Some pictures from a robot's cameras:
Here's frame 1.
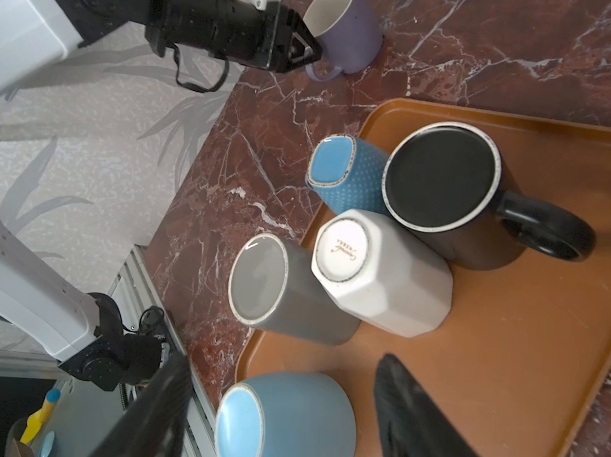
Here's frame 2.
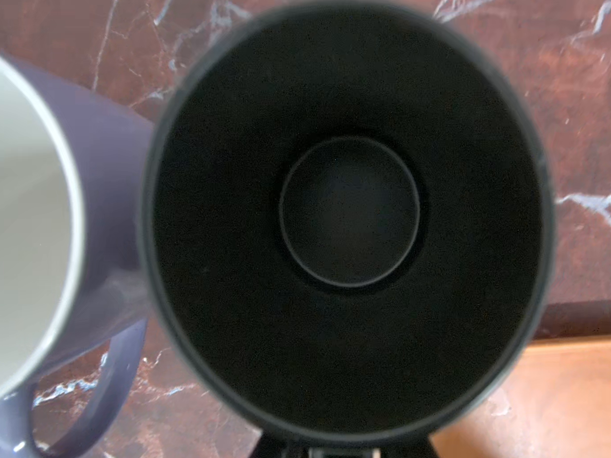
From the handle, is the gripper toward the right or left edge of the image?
right
